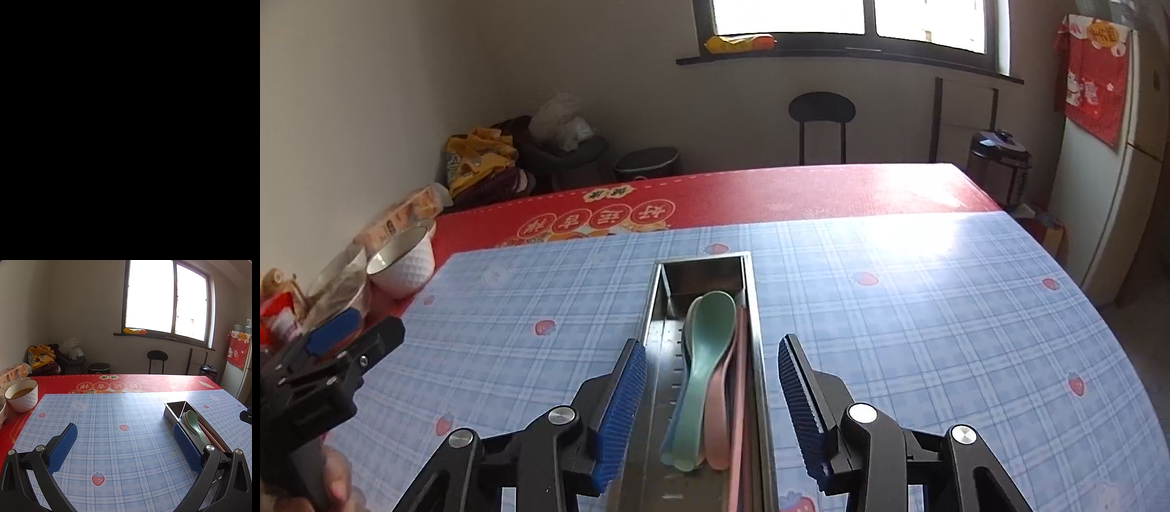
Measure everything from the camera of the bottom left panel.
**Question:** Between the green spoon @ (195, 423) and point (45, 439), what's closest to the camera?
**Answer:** Point (45, 439) is the nearer one.

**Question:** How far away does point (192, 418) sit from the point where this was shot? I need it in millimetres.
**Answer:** Depth: 297mm.

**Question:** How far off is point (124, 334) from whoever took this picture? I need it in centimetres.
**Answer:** Depth: 121.5cm.

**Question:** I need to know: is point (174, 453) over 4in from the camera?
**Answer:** yes

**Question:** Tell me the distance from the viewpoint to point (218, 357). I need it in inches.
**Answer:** Estimated at 59.4in.

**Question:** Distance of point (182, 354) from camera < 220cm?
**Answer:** yes

